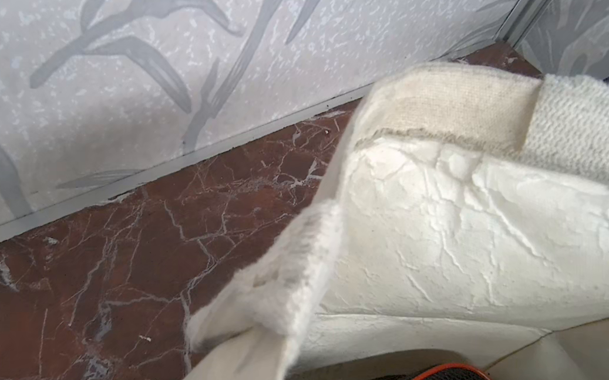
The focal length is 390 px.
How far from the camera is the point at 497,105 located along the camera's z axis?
0.167m

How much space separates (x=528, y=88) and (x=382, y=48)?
1.569 ft

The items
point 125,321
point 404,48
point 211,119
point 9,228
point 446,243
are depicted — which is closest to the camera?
point 446,243

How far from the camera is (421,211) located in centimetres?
18.3

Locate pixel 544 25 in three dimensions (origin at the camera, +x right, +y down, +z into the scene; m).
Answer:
(0.381, -0.244, 0.775)

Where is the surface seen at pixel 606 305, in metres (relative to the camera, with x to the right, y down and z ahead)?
(0.143, 0.055, 0.215)

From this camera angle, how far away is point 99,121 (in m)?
0.385

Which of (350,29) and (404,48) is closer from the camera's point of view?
(350,29)

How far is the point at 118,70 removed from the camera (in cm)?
36.5

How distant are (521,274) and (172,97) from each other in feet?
1.173

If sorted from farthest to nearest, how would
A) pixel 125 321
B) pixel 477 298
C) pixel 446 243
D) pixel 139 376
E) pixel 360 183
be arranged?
pixel 125 321, pixel 139 376, pixel 477 298, pixel 446 243, pixel 360 183

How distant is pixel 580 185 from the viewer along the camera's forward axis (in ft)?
0.576

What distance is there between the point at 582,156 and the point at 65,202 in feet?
1.382

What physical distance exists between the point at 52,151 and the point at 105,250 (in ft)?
0.352

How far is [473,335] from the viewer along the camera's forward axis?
248 mm

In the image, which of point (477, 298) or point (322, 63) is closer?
point (477, 298)

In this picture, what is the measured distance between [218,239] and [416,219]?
271mm

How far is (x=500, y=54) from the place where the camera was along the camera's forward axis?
74.6cm

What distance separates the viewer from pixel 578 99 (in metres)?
0.166

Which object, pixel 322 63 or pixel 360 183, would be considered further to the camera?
pixel 322 63

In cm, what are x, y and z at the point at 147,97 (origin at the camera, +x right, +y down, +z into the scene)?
(-16.5, -9.0, 40.6)

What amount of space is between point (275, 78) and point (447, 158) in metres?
0.374

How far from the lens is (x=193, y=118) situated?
0.467 meters
